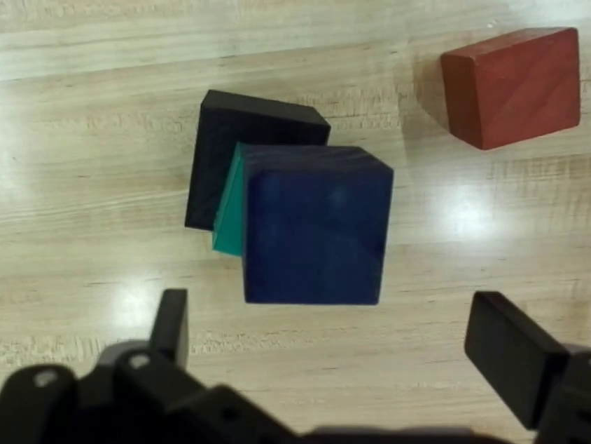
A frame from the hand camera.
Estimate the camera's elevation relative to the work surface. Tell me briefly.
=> It's 0.331 m up.
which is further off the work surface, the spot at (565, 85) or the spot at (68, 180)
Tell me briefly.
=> It's the spot at (565, 85).
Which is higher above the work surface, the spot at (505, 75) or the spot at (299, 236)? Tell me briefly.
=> It's the spot at (299, 236).
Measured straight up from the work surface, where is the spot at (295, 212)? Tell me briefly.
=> Its height is 0.162 m.
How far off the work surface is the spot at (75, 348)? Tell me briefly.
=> Its height is 0.000 m.
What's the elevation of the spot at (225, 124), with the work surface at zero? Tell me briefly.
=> It's 0.070 m up.
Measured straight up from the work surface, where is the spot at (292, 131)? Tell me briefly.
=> It's 0.069 m up.
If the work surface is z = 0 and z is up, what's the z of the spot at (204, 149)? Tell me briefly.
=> Its height is 0.070 m.
